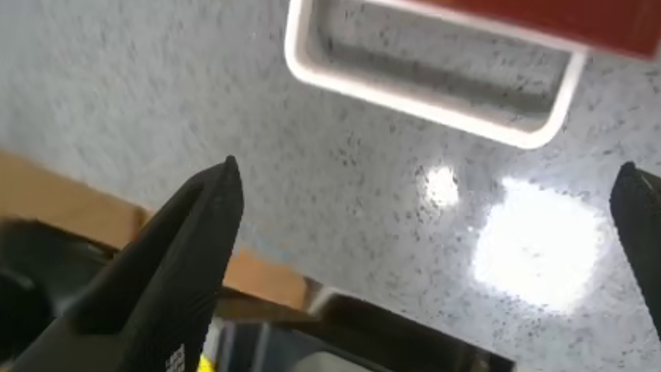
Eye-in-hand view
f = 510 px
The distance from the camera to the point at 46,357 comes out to 7.8 cm.
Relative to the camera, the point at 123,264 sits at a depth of 9.5 cm.
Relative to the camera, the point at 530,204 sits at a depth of 28.1 cm.
